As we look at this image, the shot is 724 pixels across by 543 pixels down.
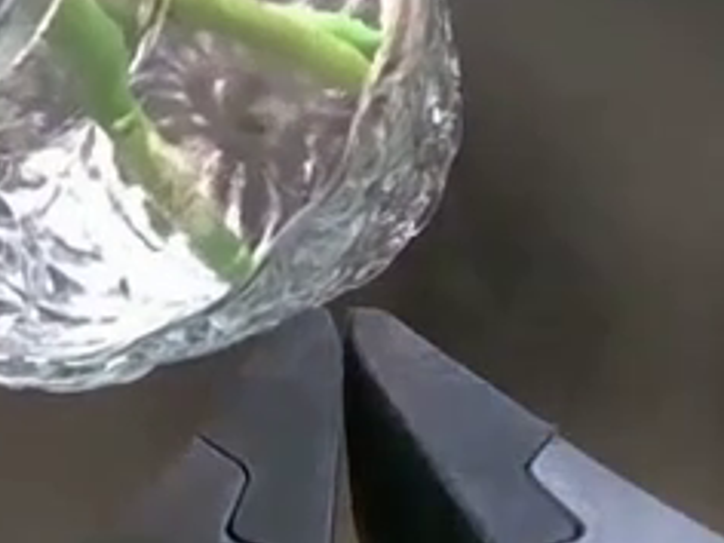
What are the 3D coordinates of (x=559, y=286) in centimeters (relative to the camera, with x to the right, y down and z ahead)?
(2.8, 0.2, 15.0)

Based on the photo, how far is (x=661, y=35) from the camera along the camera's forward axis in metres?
0.15

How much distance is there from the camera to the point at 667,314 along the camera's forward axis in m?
0.15

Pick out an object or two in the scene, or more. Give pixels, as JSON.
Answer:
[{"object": "clear glass vase", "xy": [53, 108]}]

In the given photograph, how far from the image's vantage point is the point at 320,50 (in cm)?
8.9

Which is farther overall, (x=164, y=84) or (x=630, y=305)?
(x=630, y=305)

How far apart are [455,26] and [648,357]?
2.20 inches

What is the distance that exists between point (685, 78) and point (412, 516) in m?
0.09

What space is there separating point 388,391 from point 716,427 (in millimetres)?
79

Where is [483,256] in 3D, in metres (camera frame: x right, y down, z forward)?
(0.018, -0.003, 0.151)

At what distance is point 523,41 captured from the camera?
149 mm

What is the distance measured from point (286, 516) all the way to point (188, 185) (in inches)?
1.36

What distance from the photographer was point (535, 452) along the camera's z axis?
7.5 cm

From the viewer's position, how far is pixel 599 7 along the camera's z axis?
0.15m

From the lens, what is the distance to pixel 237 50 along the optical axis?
0.09 metres

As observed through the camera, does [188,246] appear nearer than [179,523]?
No

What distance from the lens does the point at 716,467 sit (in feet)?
0.49

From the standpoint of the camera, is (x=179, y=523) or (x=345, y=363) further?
(x=345, y=363)
